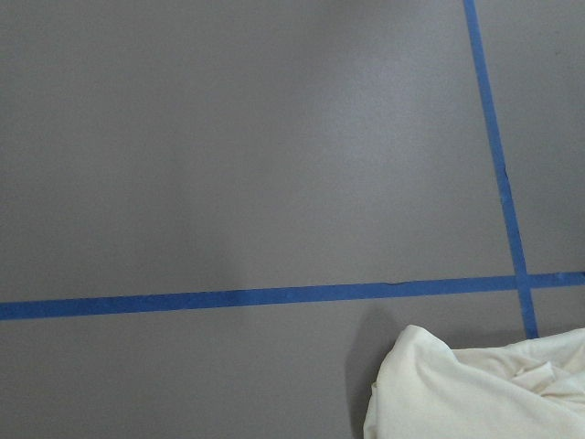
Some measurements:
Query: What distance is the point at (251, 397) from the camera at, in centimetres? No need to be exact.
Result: 25
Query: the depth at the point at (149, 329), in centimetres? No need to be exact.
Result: 25
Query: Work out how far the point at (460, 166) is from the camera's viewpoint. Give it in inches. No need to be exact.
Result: 12
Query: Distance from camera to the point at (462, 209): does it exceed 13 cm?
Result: yes
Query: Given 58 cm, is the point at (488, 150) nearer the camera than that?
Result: yes
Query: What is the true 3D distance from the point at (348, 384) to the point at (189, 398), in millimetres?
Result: 96
